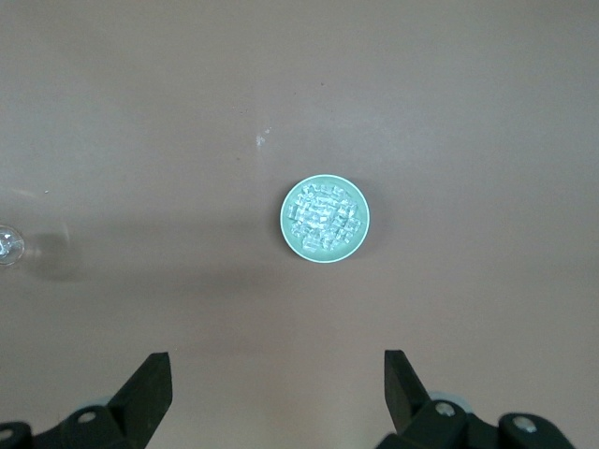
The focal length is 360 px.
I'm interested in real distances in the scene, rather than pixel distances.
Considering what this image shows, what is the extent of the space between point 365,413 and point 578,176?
544 mm

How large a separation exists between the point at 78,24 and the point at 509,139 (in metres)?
0.703

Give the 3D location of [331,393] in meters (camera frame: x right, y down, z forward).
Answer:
(0.054, 0.299, 0.644)

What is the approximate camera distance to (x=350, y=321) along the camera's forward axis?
0.624 metres

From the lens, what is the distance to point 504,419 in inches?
3.80

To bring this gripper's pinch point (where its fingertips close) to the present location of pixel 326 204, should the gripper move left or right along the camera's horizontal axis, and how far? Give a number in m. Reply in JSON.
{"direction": "right", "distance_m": 0.050}

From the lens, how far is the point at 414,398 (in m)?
0.113

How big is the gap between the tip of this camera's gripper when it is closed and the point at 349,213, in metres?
0.428

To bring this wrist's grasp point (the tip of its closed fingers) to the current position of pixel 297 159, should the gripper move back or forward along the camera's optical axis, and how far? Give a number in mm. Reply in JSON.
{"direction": "forward", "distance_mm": 422}

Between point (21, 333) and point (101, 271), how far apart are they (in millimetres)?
188

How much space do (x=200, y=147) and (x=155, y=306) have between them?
0.926 feet

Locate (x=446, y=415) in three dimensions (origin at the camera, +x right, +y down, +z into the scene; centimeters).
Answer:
(4.1, 5.3, 10.0)

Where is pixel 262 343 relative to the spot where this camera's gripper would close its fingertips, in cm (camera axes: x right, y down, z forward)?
(-5.7, 14.6, 46.6)

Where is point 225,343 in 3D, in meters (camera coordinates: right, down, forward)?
(-0.133, 0.205, 0.630)

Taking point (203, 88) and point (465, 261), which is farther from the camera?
point (465, 261)

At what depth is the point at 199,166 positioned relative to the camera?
23.11 inches

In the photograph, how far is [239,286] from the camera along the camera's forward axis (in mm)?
615

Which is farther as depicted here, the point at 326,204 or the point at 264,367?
the point at 264,367

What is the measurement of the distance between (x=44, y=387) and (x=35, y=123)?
460mm

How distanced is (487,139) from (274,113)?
344 millimetres

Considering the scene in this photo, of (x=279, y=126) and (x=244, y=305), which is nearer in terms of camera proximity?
(x=279, y=126)

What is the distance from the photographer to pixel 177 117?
0.575 meters

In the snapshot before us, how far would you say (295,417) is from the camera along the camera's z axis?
0.650m

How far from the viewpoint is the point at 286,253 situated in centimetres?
60.7

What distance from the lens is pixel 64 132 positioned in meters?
0.579
